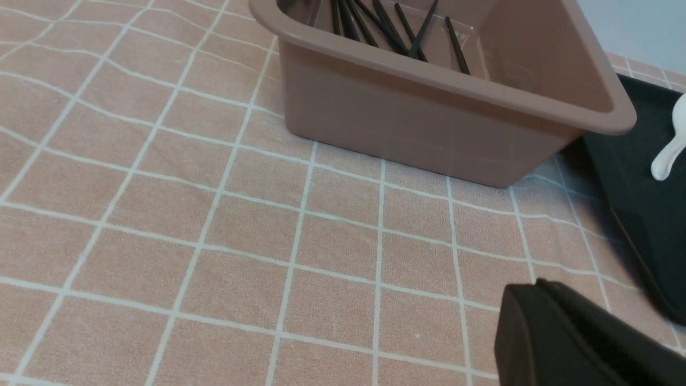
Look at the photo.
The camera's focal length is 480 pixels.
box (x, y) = column 417, row 117
